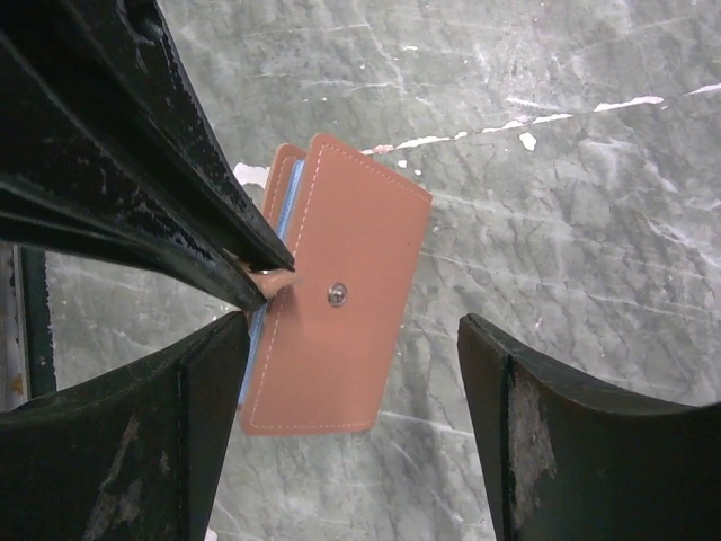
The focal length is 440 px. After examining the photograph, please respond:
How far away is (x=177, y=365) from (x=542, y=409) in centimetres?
7.9

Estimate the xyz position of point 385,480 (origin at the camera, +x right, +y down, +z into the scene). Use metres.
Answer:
(0.008, 0.099, 0.204)

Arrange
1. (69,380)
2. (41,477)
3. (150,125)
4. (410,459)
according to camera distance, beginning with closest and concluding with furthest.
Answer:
1. (41,477)
2. (150,125)
3. (410,459)
4. (69,380)

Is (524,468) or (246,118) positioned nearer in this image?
(524,468)

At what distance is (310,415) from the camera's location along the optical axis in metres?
0.160

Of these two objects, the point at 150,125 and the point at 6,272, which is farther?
the point at 6,272

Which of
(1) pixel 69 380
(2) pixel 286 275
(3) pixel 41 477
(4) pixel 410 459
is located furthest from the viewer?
(1) pixel 69 380

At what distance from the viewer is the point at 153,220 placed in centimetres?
9.0

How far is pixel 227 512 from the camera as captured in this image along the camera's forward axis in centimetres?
21.0

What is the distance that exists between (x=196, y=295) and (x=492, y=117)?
169 millimetres

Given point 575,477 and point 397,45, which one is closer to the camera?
point 575,477

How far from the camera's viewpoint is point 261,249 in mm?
121

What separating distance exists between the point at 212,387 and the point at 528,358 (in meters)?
0.080

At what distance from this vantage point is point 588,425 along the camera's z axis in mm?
68

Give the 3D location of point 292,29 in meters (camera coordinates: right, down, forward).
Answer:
(-0.040, -0.123, 0.227)

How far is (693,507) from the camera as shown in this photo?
1.92 inches

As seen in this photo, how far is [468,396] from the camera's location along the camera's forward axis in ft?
0.429

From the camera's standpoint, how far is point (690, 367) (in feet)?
0.633

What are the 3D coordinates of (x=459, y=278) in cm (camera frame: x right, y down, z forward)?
(4.2, 0.5, 20.7)

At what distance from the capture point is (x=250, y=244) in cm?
11.8

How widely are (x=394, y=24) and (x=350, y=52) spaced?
0.085ft

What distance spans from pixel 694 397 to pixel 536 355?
5.66 inches

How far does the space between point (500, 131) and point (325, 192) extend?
0.342 feet
